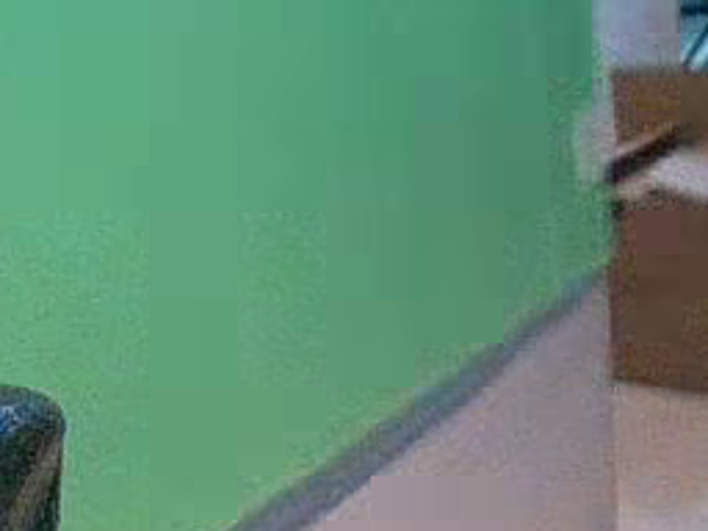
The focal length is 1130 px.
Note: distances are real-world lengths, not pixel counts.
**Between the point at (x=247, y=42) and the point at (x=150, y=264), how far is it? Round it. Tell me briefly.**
About 9 centimetres.

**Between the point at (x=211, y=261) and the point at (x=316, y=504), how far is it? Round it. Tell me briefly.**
About 13 centimetres.

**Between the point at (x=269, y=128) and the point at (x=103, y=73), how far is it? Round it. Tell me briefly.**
About 8 centimetres.

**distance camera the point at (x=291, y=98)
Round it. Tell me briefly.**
43 centimetres.

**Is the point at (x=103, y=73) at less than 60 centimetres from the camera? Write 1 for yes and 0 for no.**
1

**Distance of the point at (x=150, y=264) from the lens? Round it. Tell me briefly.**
Looks like 39 centimetres.

